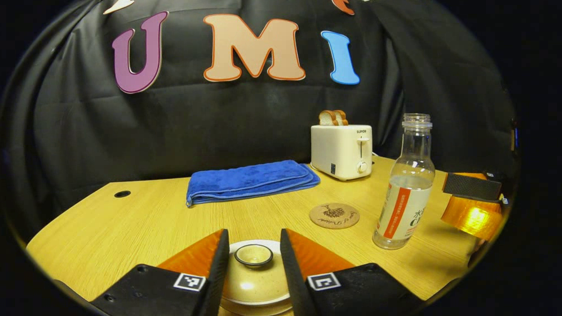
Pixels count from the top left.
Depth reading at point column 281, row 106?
580 millimeters
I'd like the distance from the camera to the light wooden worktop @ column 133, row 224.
231 millimeters
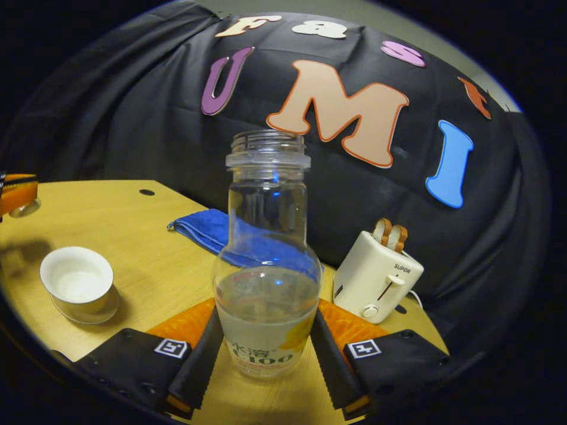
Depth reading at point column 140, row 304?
159 millimeters
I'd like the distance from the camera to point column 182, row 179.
611 millimeters
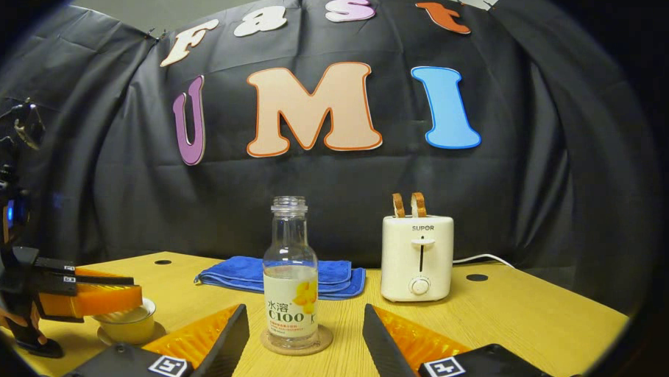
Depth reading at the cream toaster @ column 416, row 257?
342 millimeters
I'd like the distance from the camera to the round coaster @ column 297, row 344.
205 millimeters
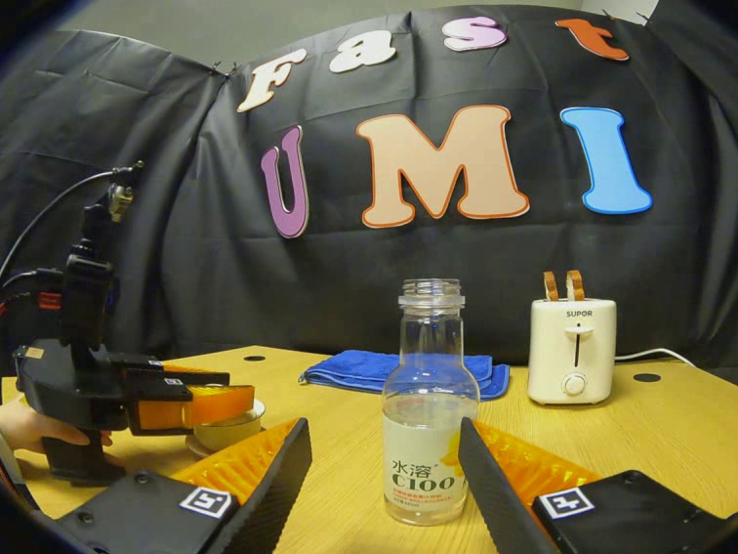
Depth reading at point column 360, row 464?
249 millimeters
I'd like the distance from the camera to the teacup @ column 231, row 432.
221 millimeters
